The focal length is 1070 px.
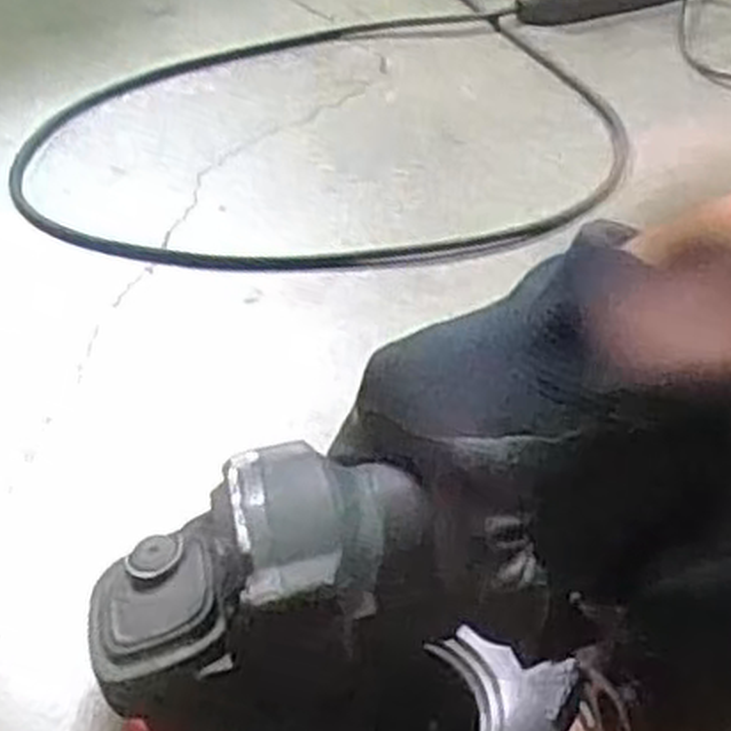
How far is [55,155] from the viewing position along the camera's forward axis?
3.120 feet

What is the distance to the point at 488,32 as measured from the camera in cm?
114.1

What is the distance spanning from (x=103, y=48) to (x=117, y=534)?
2.189 feet

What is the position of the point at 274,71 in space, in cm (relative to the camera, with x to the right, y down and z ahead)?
(-8.7, -28.4, 106.2)

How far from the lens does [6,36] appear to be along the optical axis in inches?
44.73

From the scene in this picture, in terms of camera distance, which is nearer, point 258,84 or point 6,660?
point 6,660

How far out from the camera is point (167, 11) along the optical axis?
1.148m

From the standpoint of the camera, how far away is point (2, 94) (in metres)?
1.063

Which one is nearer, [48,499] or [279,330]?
[48,499]

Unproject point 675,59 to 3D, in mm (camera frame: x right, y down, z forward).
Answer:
(313, -309, 1076)

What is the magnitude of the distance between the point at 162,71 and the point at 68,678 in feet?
2.286

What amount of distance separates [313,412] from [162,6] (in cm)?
62.9

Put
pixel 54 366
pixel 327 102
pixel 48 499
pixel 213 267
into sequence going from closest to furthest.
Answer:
1. pixel 48 499
2. pixel 54 366
3. pixel 213 267
4. pixel 327 102

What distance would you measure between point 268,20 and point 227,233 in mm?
391

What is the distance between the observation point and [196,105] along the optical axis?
1.006 m

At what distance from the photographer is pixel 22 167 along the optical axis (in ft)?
3.060

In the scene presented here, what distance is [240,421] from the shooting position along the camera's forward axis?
2.315 feet

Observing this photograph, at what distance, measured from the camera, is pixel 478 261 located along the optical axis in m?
0.803

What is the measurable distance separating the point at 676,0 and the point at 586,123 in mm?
303

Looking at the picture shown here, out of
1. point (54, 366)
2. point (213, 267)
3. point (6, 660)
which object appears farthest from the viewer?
point (213, 267)

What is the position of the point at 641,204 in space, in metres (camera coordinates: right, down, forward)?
(0.230, -0.134, 0.884)

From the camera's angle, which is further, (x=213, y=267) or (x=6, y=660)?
(x=213, y=267)

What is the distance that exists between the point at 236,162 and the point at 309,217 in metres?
0.111
